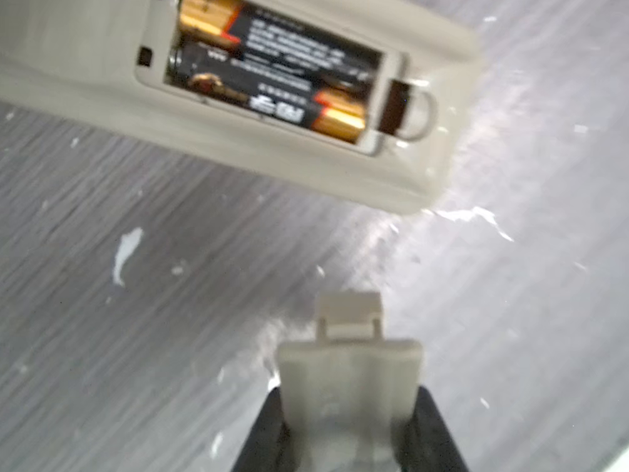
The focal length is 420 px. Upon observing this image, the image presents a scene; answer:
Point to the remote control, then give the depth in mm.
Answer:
(2, 10), 82 mm

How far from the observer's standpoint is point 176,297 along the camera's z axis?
0.127 metres

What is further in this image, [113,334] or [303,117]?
[113,334]

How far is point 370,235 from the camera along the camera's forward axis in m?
0.128

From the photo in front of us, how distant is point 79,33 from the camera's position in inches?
3.31

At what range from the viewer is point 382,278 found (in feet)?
0.435

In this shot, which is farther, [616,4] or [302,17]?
[616,4]

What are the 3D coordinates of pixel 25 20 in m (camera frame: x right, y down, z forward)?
(-0.057, -0.040, 0.082)

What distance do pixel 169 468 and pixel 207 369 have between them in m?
0.033

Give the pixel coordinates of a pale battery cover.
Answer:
[347,356]

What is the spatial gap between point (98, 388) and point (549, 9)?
16.7cm

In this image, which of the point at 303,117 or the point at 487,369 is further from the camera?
the point at 487,369

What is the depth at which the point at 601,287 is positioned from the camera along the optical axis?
144mm

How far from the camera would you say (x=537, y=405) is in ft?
0.511

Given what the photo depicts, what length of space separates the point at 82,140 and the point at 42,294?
0.041 meters

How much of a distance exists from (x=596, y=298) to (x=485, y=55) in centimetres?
9.0

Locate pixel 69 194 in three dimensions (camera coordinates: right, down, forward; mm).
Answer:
(-64, -11, 115)

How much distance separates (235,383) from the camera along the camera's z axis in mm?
138

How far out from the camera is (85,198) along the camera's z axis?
115 millimetres
